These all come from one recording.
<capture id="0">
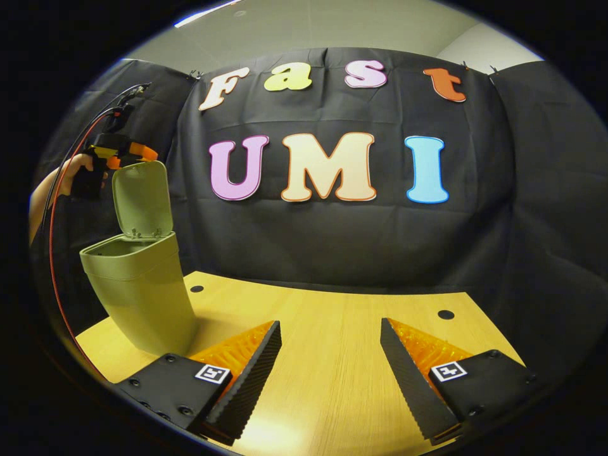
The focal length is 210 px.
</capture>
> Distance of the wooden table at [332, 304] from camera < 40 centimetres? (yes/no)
no
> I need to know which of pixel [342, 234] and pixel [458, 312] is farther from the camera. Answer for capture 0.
pixel [342, 234]
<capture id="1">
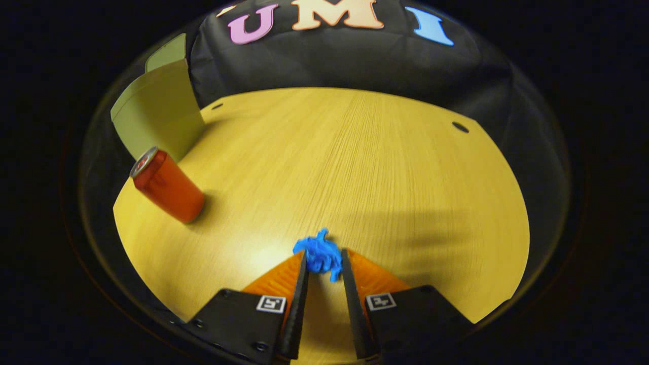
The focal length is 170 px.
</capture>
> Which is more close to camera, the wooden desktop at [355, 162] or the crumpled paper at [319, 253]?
the crumpled paper
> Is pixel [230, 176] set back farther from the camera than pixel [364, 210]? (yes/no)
yes
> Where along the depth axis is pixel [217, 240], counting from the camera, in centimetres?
~17.6 centimetres
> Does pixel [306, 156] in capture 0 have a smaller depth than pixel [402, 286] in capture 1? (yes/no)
no
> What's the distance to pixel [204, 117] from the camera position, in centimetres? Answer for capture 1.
~44.5 centimetres
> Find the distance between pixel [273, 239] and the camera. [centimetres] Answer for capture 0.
~84.6 centimetres
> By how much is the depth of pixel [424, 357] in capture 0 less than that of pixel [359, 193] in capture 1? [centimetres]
12.8 centimetres
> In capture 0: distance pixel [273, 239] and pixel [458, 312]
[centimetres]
~74.3 centimetres
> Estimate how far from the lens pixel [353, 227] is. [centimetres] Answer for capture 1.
~17.7 centimetres
